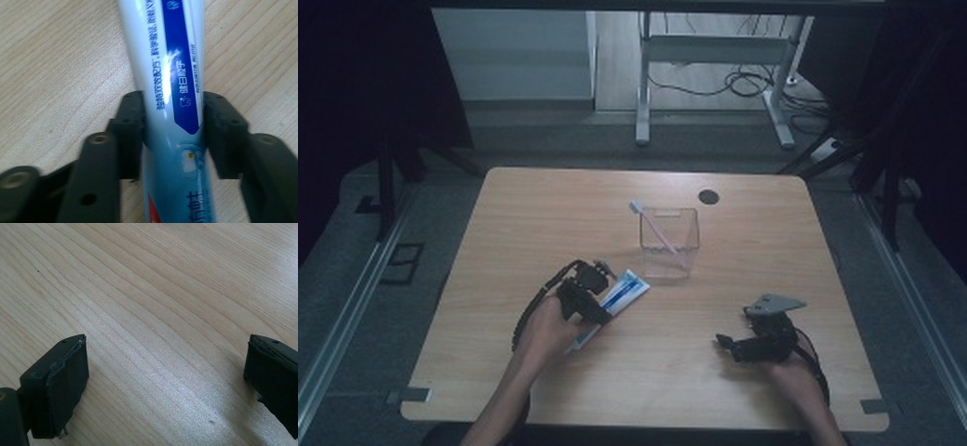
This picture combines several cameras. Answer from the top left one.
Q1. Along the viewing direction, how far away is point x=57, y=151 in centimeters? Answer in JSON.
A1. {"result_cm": 12.2}

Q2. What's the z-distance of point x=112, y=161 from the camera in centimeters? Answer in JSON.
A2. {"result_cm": 6.4}

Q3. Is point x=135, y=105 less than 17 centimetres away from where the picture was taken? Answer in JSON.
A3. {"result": true}

